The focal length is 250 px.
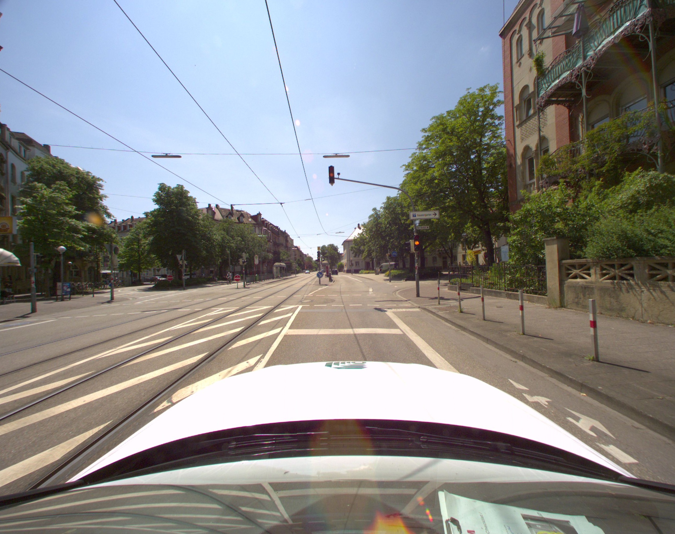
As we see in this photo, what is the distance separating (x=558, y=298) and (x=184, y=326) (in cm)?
1088

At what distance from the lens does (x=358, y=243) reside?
7169cm

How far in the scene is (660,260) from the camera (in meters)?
5.17

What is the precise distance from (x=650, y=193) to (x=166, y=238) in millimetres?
39769

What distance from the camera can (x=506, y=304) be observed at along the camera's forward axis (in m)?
8.64

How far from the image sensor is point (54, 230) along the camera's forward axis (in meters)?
20.4

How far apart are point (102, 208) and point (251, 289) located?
84.8 feet

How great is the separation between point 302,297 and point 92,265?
47.4m

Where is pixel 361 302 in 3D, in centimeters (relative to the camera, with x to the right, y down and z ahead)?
(89, 166, 1157)

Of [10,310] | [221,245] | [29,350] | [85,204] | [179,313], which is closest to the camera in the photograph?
[29,350]

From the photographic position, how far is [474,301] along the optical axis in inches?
389

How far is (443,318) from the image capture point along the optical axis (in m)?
7.48

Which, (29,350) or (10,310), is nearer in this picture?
(29,350)

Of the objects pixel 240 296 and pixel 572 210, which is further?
pixel 240 296

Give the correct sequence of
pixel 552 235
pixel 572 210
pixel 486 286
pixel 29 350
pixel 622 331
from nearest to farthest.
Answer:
1. pixel 622 331
2. pixel 29 350
3. pixel 572 210
4. pixel 552 235
5. pixel 486 286

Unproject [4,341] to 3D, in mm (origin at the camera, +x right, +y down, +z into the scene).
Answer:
(-8643, 1909, 6466)

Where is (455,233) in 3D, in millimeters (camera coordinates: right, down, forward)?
(18042, -5075, 40192)

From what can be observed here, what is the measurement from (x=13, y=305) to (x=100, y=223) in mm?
17837

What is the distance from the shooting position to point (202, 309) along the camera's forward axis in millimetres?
10892

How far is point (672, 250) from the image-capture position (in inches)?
200

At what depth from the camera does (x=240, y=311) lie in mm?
9652

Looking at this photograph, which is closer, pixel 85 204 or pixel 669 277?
pixel 669 277

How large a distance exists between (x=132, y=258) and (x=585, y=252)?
58.9 meters
